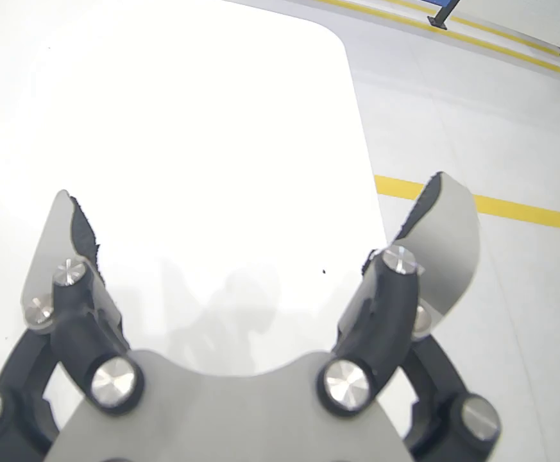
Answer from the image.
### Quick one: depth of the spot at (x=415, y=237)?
Close to 10 cm.

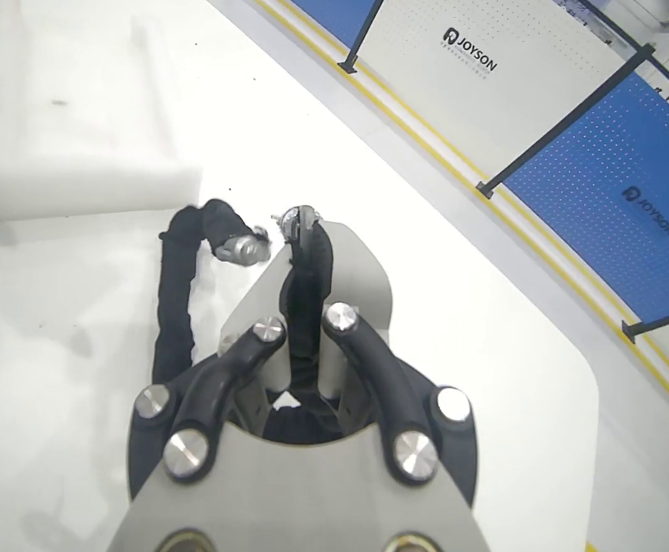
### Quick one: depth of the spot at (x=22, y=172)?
Close to 17 cm.

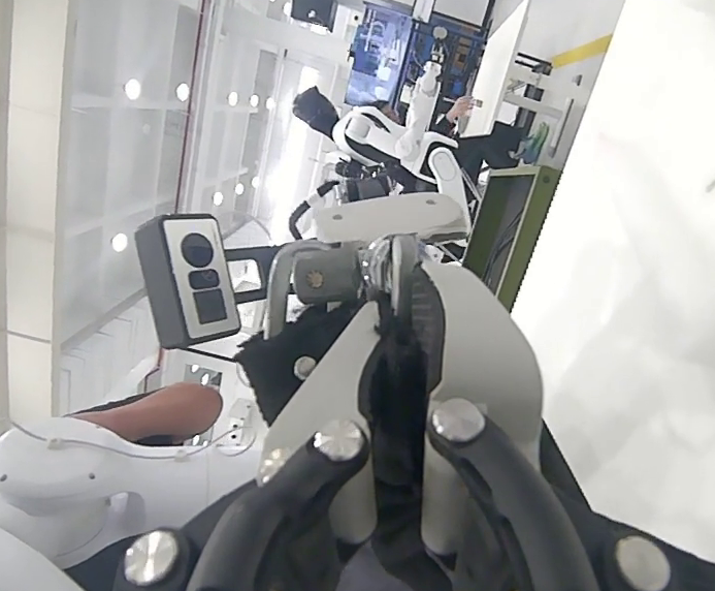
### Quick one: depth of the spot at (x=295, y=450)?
Close to 9 cm.

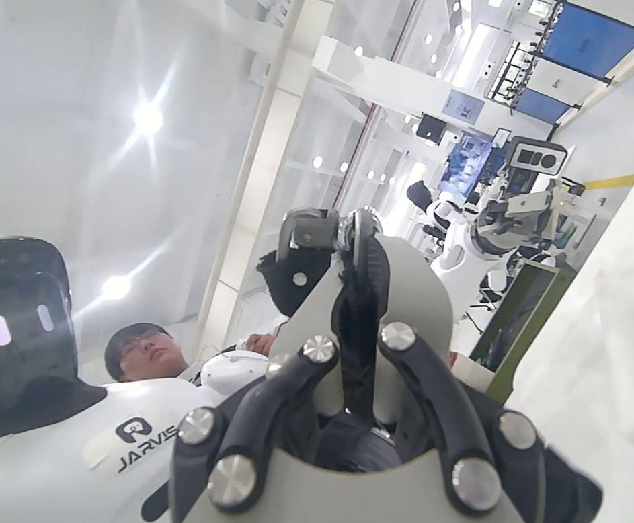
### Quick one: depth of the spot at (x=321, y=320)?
Close to 10 cm.

